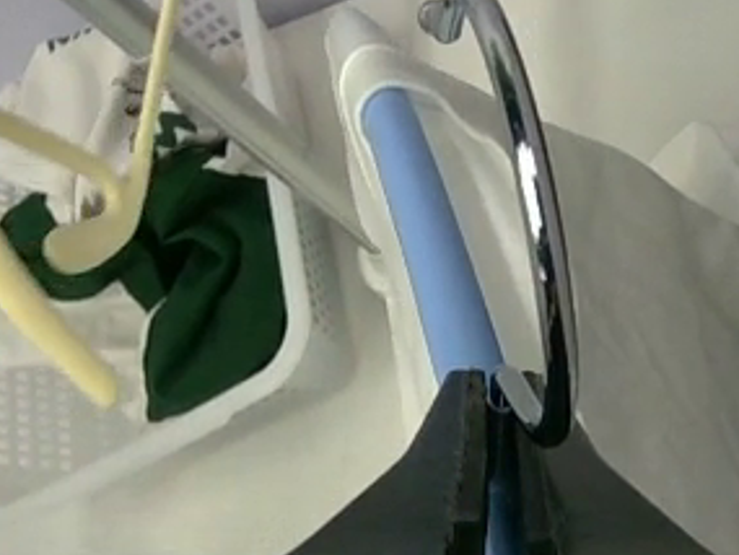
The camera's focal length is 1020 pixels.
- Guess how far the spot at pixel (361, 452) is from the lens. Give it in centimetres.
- About 62.9 cm
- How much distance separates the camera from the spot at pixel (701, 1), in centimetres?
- About 60.0 cm
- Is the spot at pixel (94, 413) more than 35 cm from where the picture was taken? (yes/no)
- Yes
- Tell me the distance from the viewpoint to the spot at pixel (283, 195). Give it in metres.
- About 0.598 m
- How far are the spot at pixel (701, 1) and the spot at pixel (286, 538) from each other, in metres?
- About 0.417 m
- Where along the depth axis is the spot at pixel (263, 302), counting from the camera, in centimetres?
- About 61.2 cm
